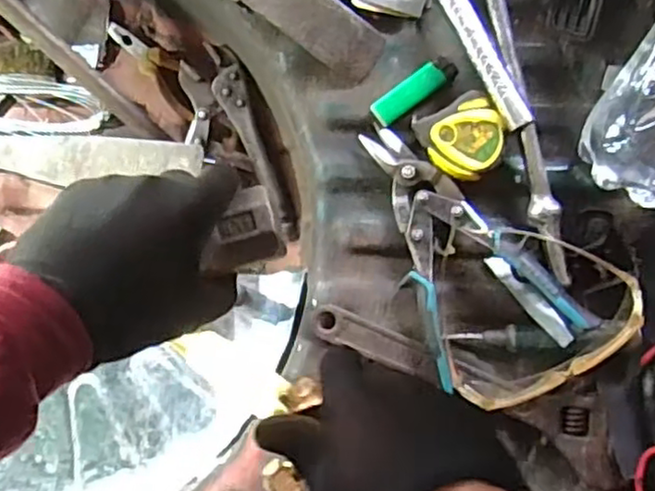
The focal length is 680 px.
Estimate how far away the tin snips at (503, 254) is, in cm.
55.4
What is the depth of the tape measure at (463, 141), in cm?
56.6
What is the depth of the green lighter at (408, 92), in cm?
59.2
